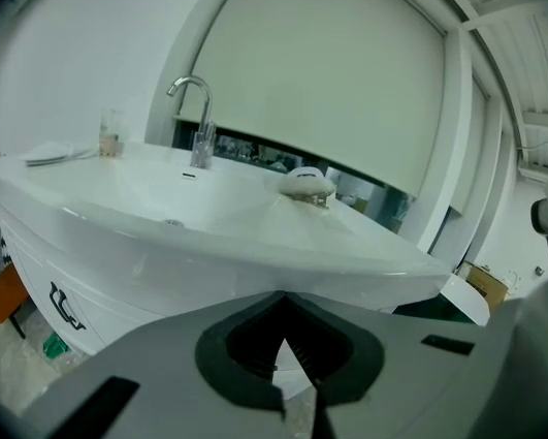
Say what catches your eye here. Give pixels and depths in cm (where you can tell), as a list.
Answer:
- chrome faucet (202, 147): 40.2 cm
- glass (109, 134)
- soap dish (307, 183): 43.8 cm
- black handle (65, 308)

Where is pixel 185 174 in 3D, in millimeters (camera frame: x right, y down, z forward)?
(-263, -133, 417)

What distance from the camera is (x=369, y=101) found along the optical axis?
61.2 centimetres

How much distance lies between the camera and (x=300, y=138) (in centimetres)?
67.4

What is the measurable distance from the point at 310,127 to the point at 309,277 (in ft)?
2.427

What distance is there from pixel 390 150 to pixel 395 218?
2.711ft

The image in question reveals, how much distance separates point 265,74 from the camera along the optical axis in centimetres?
54.2

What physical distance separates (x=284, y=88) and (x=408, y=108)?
30.39 inches

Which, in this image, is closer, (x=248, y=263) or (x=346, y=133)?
(x=248, y=263)

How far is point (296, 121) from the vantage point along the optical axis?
640 millimetres

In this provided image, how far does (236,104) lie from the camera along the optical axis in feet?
1.930

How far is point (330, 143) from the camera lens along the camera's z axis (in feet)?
2.267

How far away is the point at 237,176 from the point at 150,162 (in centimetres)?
29.9

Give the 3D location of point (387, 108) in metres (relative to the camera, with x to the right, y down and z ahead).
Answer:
(0.628, -0.618, 0.627)

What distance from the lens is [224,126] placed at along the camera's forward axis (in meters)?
0.622

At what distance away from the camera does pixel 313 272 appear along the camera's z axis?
0.109m

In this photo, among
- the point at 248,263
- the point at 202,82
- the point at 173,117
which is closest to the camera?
the point at 248,263

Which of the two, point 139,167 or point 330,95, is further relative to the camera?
point 330,95
